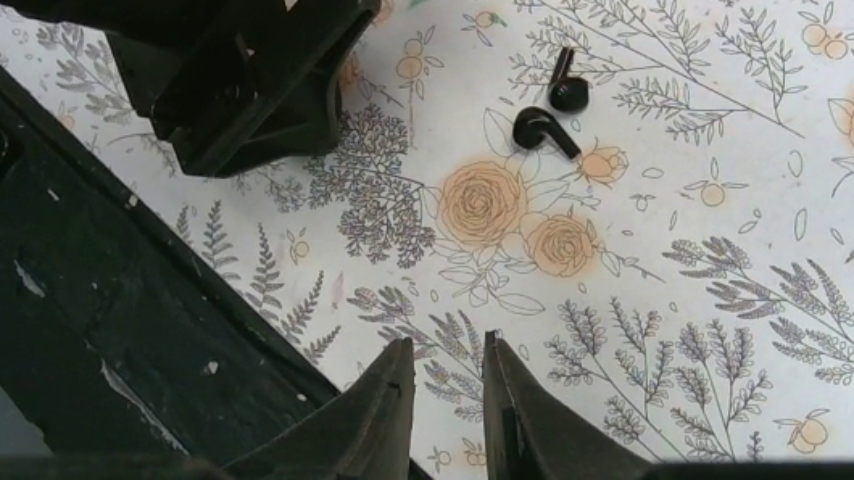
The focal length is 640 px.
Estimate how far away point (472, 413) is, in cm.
27.4
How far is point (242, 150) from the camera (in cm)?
26.4
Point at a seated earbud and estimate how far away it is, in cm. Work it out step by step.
Location: (534, 123)
Endpoints: (514, 124), (569, 136)
Size in the image = √((569 − 514)² + (136 − 124)²) = 56 px
Physical size ≈ 2.4 cm
Depth = focal length × physical size / size in the image = 640 × 2.4 / 56 = 27.4 cm
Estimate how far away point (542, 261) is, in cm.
27.5
